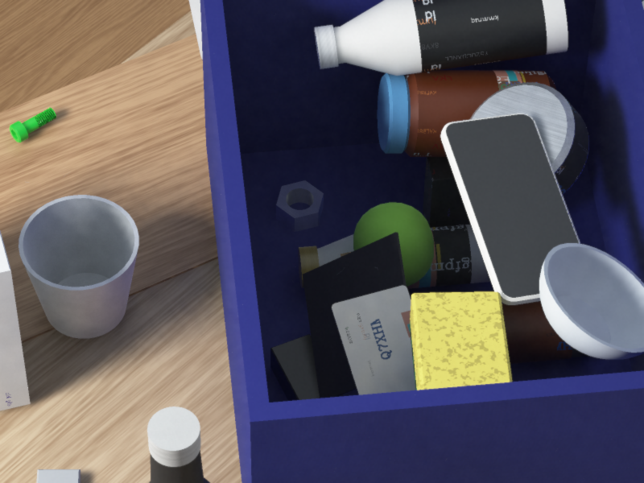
Looking through the camera, the bolt at <30, 125> is about 1.98 meters away.
Along the camera's viewing axis, the cup at <80, 258> is 1.90 meters out.
The range from the camera to the nut at <299, 196> is 1.94 meters.
The z-distance from the camera to the bottle at <443, 35> is 1.81 meters.
